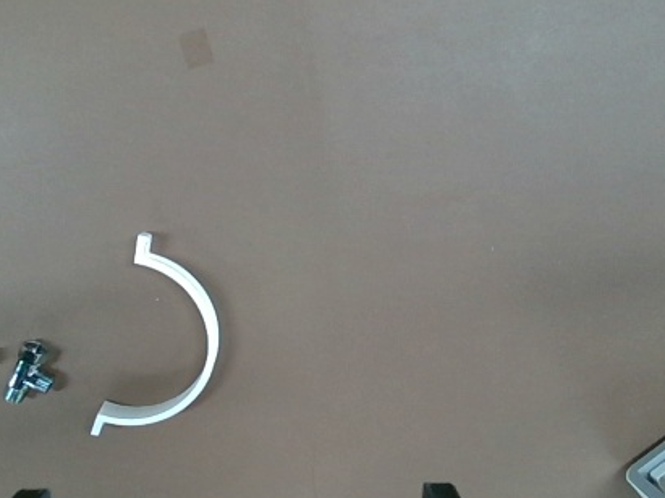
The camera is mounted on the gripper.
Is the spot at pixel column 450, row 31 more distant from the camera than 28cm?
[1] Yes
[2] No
[1] Yes
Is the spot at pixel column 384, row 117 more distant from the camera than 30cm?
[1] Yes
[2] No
[1] Yes
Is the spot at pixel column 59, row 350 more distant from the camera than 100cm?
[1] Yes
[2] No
[2] No
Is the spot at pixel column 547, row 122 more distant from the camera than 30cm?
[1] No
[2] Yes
[2] Yes
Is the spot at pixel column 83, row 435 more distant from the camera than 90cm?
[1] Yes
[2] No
[2] No
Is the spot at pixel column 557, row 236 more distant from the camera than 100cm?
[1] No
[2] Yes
[1] No
